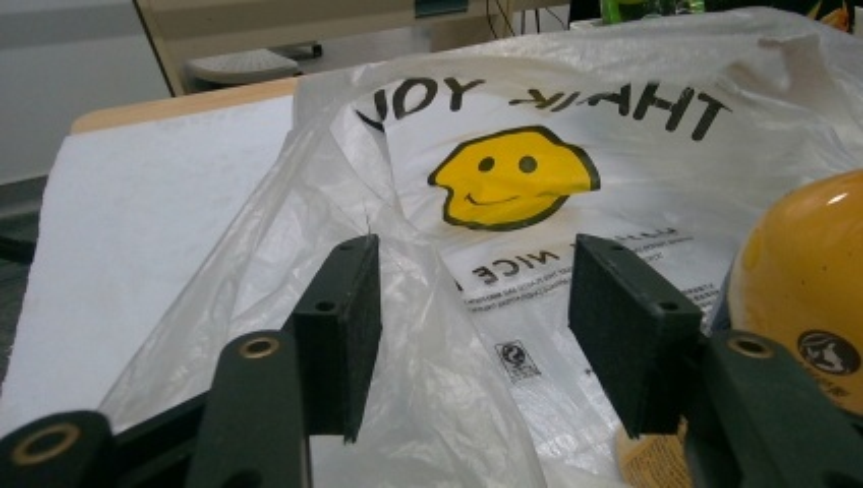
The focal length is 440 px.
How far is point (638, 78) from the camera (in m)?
0.236
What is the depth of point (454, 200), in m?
0.278
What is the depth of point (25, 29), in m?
1.015
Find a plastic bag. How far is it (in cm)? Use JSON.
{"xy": [705, 104], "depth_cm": 23.6}
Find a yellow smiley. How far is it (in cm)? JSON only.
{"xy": [513, 171], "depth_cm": 28.2}
